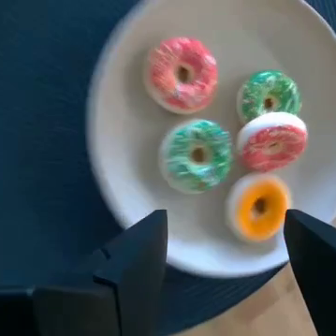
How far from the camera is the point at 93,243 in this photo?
0.681 feet

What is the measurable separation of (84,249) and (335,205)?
0.613ft

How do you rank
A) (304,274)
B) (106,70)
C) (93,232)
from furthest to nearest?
(93,232), (106,70), (304,274)

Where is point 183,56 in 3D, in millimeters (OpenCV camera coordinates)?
(10, -70, 190)

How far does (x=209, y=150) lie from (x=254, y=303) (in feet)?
0.472

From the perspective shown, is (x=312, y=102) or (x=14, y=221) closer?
(x=14, y=221)

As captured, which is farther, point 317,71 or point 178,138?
point 317,71

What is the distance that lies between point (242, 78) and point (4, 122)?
0.529ft

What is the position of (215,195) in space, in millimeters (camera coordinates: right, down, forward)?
(35, 20, 218)

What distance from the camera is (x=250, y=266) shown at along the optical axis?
206 mm

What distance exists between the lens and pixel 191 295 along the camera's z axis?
229 millimetres

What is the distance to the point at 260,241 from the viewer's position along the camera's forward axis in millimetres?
211

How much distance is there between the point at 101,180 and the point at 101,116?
0.132 feet

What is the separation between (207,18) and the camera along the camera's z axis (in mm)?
209

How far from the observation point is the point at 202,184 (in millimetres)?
202

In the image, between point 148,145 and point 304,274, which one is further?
point 148,145

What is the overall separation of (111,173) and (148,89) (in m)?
0.057

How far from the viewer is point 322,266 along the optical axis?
75 millimetres

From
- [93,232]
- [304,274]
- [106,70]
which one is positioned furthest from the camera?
[93,232]

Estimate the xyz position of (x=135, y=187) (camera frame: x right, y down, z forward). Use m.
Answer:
(-0.021, 0.013, 0.202)

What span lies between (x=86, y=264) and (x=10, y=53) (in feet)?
0.543

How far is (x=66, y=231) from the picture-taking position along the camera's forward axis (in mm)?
203

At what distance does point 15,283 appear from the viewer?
0.647ft
